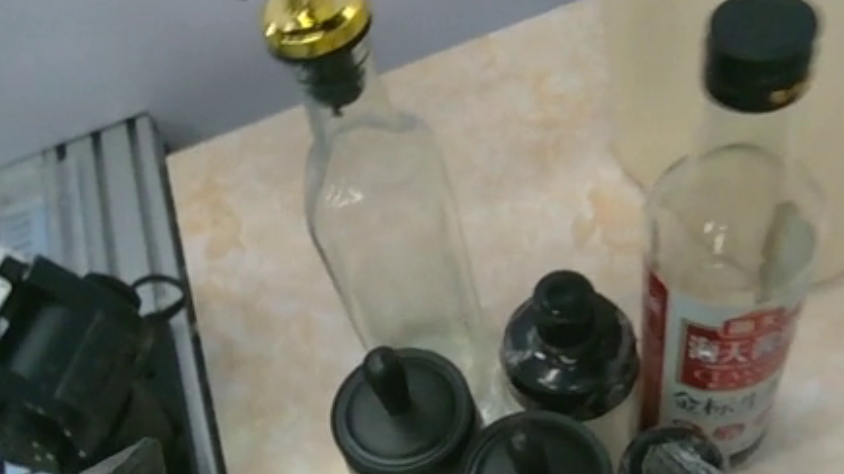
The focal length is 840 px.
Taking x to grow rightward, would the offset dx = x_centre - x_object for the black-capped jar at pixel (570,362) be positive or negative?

negative

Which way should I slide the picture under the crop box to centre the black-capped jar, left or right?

left

